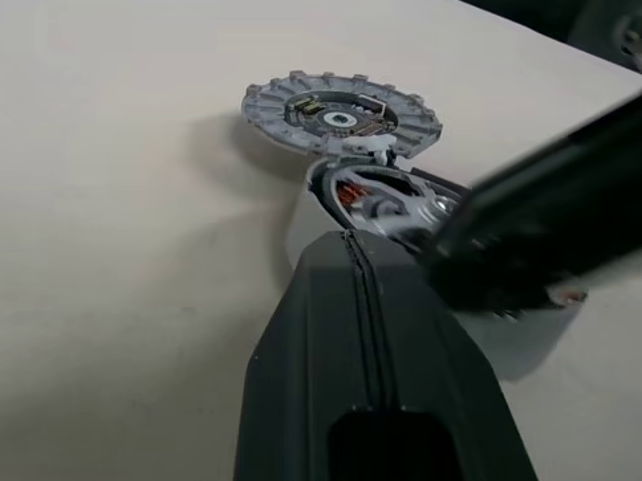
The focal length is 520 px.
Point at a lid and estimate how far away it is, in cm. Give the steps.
Position in the image: (326, 114)
Endpoints: (241, 110), (436, 119)
Span in the image = √((436 - 241)² + (119 - 110)²) = 195 px
Real span ≈ 9.3 cm
Distance from the camera = focal length · real span / span in the image = 520 · 9.3 / 195 = 24.8 cm
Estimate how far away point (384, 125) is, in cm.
23.6
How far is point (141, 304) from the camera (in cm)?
15.6
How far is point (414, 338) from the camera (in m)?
0.065
